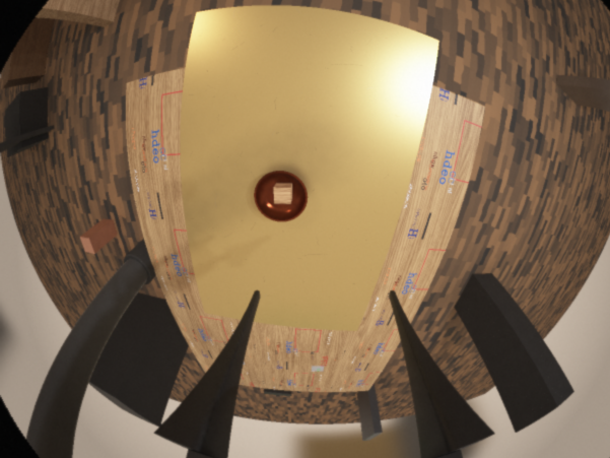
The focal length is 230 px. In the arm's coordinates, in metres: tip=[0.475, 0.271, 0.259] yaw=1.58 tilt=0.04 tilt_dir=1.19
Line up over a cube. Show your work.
Cube: pixel (282, 193)
Where the gripper would land: (319, 194)
Error right in the image: about -0.055 m
Error up in the image: about 0.013 m
Image right, in the arm's axes = (cos(yaw), sin(yaw)) = (cos(1.58), sin(1.58)) = (-0.009, 1.000)
Image up, in the arm's axes = (-sin(yaw), cos(yaw)) = (-1.000, -0.009)
Move = error right * image right + error up * image up = -0.055 * (-0.009, 1.000) + 0.013 * (-1.000, -0.009) = (-0.013, -0.055) m
Goal = tip + move = (0.475, 0.271) + (-0.013, -0.055) = (0.462, 0.216) m
Distance to move = sqrt((-0.013)^2 + (-0.055)^2) = 0.057 m
Lined up already (within 0.02 m)? 0.057 >= 0.02, so no
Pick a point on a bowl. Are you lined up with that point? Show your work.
Bowl: pixel (267, 196)
Where the gripper would land: (319, 194)
Error right in the image: about -0.083 m
Error up in the image: about 0.000 m
Image right, in the arm's axes = (cos(yaw), sin(yaw)) = (cos(1.58), sin(1.58)) = (-0.009, 1.000)
Image up, in the arm's axes = (-sin(yaw), cos(yaw)) = (-1.000, -0.009)
Move = error right * image right + error up * image up = -0.083 * (-0.009, 1.000) + 0.000 * (-1.000, -0.009) = (0.001, -0.083) m
Goal = tip + move = (0.475, 0.271) + (0.001, -0.083) = (0.476, 0.188) m
Distance to move = sqrt(0.001^2 + (-0.083)^2) = 0.083 m
Lined up (within 0.02 m)? 0.083 >= 0.02, so no
